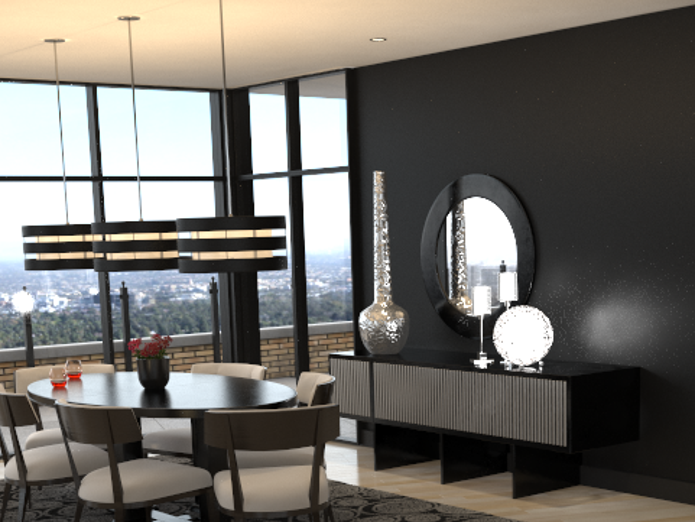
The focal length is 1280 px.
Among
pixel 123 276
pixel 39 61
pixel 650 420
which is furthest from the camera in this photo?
pixel 123 276

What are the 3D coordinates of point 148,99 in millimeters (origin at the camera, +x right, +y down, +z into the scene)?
(-1541, -1228, 10242)

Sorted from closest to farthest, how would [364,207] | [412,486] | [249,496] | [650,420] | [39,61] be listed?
1. [249,496]
2. [650,420]
3. [412,486]
4. [39,61]
5. [364,207]

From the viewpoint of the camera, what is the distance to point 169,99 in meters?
10.4

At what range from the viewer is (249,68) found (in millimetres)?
9350

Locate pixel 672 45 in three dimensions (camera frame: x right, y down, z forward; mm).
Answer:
(1783, -1162, 7228)

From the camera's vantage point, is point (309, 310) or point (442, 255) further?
point (309, 310)

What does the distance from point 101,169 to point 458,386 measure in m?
3.63

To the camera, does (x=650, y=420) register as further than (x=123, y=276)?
No

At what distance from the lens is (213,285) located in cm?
1057

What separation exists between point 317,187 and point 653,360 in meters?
3.37

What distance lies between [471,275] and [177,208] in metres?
2.92

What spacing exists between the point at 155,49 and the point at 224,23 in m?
1.07

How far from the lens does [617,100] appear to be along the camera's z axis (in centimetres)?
754

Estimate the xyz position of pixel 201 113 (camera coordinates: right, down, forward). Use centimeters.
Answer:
(-116, -115, 1053)

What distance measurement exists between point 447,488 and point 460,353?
1.06 m

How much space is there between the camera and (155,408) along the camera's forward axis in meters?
6.22

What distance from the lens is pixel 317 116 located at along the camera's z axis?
9785 mm

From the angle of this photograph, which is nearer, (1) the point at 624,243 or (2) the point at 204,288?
(1) the point at 624,243

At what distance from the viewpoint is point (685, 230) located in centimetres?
717

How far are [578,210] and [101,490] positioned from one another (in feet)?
11.0

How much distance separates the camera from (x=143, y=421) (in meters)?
10.2

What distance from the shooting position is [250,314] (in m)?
10.6
